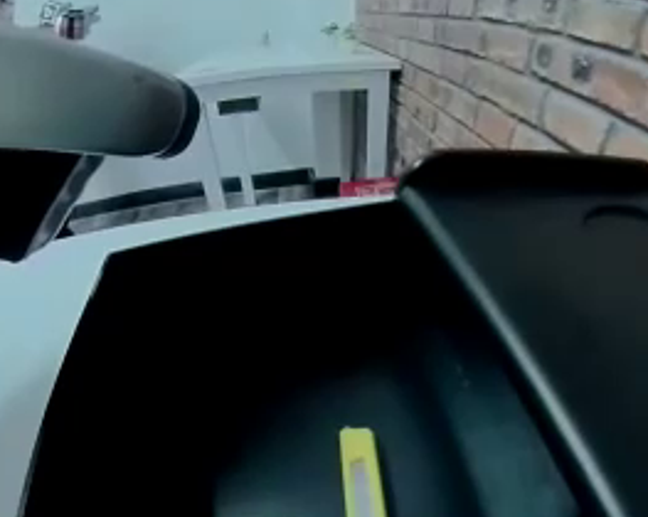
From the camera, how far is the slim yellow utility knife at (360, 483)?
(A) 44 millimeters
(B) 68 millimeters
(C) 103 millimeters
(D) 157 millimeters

C

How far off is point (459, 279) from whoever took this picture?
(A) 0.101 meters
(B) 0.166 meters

A

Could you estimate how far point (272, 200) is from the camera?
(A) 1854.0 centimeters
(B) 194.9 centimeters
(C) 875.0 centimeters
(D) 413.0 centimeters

B

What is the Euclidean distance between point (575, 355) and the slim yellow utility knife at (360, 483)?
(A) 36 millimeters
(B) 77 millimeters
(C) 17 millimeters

B

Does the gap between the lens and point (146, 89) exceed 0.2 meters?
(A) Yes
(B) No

B

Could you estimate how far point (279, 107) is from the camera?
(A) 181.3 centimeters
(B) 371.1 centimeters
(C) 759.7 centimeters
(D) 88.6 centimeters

A

